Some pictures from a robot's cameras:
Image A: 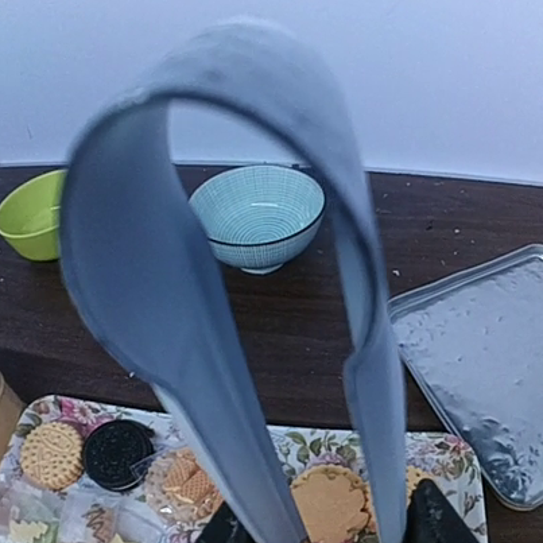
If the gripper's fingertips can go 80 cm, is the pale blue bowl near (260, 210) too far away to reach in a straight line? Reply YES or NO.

NO

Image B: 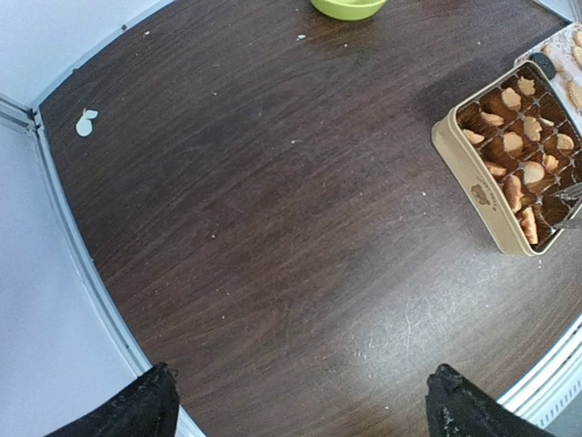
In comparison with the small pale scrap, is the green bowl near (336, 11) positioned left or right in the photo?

right

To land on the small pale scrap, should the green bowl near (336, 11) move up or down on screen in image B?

down

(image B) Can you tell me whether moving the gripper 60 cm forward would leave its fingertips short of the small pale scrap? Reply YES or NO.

NO

